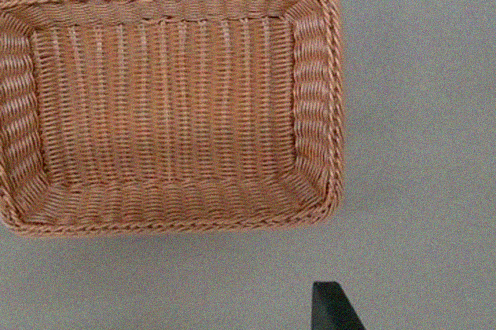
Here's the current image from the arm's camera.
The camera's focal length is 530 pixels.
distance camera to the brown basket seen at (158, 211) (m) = 0.54
